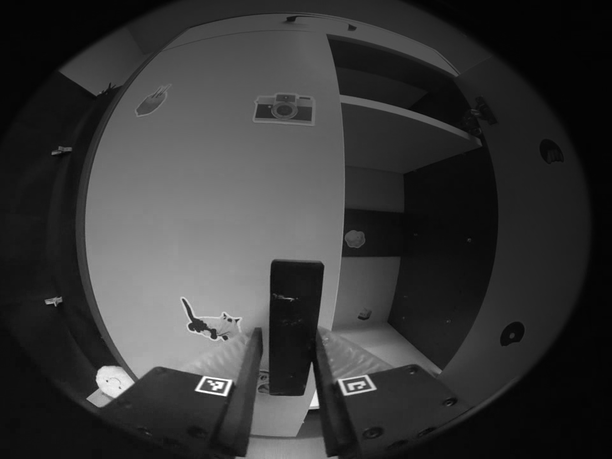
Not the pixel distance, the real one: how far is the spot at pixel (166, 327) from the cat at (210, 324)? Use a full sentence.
In the real scene, the spot at pixel (166, 327) and the cat at (210, 324) are separated by 5.2 centimeters, point to point.
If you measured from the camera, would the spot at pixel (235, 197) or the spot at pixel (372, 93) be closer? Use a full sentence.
Looking at the spot at pixel (235, 197) and the spot at pixel (372, 93), what sits nearer the lens is the spot at pixel (235, 197).
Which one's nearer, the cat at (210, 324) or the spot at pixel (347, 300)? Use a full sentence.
Of the cat at (210, 324) and the spot at pixel (347, 300), the shallower in depth is the cat at (210, 324).
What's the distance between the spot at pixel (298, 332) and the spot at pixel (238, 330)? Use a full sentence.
The spot at pixel (238, 330) lies at a distance from the spot at pixel (298, 332) of about 6.4 centimeters.
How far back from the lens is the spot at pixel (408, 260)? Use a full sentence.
Along the camera's viewing axis, the spot at pixel (408, 260) is 43.9 centimeters out.
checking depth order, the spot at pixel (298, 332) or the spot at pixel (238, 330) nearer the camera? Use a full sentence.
Checking the spot at pixel (298, 332) against the spot at pixel (238, 330), the one with less depth is the spot at pixel (298, 332).
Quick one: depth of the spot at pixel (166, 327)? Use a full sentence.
The camera is separated from the spot at pixel (166, 327) by 13.9 centimeters.
